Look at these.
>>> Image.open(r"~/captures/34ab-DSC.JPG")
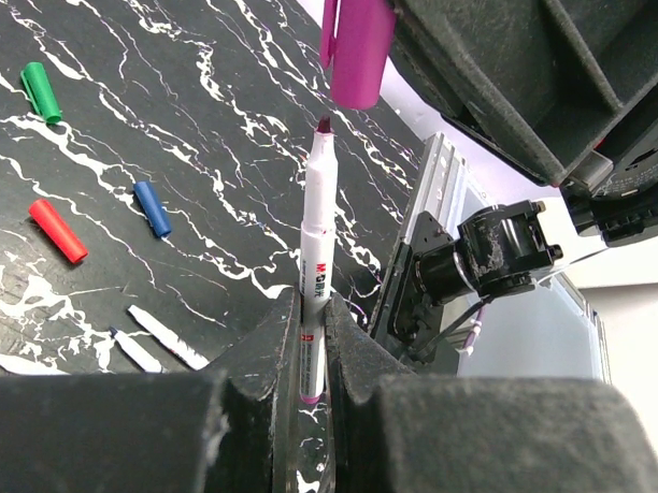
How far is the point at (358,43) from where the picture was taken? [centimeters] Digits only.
8.1
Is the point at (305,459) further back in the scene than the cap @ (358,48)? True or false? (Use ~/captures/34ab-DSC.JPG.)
True
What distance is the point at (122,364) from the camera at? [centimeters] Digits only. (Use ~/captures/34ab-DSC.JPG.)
25.8
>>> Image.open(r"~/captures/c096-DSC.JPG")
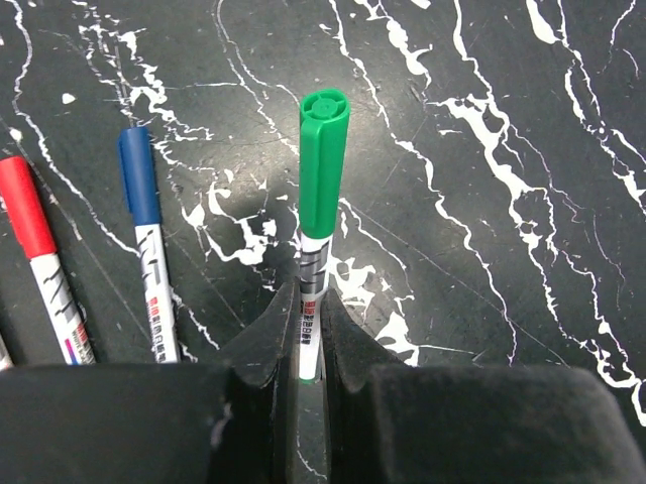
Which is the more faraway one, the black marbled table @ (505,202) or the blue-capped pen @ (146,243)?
black marbled table
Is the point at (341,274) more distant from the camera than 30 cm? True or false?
False
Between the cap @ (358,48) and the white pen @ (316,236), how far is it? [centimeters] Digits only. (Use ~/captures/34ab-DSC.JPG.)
5.2
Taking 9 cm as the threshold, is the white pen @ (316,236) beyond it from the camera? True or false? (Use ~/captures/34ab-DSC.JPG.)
True
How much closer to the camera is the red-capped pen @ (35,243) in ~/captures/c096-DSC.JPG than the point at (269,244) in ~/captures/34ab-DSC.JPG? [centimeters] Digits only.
20.9
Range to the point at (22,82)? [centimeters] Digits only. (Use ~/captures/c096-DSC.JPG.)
16.7
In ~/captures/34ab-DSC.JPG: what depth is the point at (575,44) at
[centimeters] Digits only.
9.8
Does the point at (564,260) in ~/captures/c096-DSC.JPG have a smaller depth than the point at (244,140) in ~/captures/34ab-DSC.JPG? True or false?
True
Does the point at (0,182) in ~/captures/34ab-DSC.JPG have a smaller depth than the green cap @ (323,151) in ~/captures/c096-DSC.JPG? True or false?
False
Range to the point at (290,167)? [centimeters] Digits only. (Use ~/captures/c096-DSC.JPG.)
18.6
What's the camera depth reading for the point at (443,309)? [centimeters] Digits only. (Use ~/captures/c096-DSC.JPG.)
20.4
